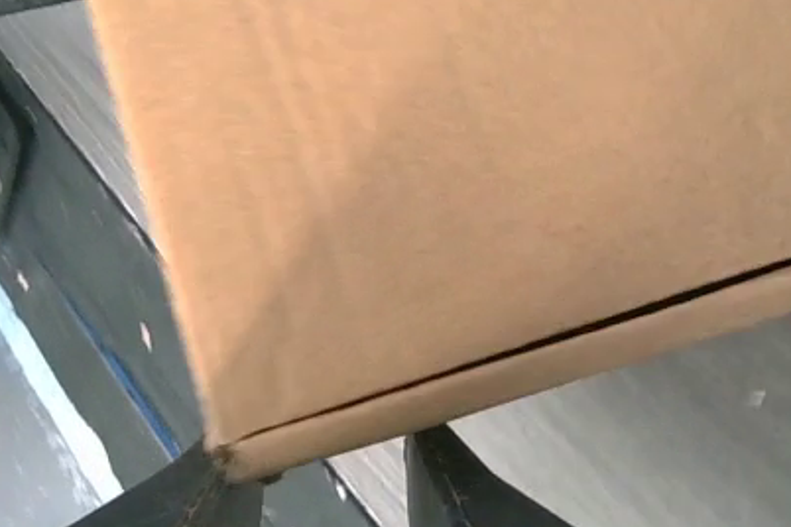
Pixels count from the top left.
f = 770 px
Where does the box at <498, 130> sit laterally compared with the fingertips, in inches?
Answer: 0.9 inches to the right
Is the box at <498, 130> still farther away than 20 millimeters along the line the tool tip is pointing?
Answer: no
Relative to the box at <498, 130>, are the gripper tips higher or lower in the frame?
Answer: lower
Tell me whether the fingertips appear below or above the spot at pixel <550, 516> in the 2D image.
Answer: above
